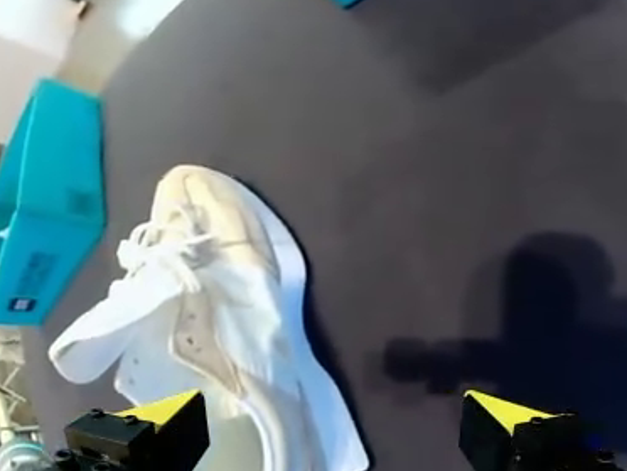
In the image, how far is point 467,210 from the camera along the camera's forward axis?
8.44 inches

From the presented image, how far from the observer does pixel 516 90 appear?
0.21 meters

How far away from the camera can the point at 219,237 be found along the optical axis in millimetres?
239

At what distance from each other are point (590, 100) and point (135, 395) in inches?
14.22

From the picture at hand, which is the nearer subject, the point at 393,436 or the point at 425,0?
the point at 393,436

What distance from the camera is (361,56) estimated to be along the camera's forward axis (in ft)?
0.91

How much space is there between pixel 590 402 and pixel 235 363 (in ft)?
0.71

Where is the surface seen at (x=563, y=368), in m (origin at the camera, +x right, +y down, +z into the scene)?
(0.152, 0.078, 0.165)

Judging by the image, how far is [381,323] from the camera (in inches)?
9.05

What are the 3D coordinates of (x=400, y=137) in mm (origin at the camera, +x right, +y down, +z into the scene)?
(62, -72, 247)

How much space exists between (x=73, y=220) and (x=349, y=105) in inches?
14.94

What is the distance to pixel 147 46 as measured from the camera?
50.1 cm

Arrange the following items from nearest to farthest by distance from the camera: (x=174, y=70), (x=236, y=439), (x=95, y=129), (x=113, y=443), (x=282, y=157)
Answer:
(x=113, y=443), (x=236, y=439), (x=282, y=157), (x=174, y=70), (x=95, y=129)

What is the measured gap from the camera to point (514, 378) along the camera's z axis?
0.589 feet

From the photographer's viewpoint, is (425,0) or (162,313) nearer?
(162,313)

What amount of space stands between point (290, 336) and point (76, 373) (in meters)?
0.14

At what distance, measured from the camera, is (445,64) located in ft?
0.78

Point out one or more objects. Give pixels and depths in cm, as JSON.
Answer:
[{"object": "shoe", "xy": [214, 343], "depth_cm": 17.4}]
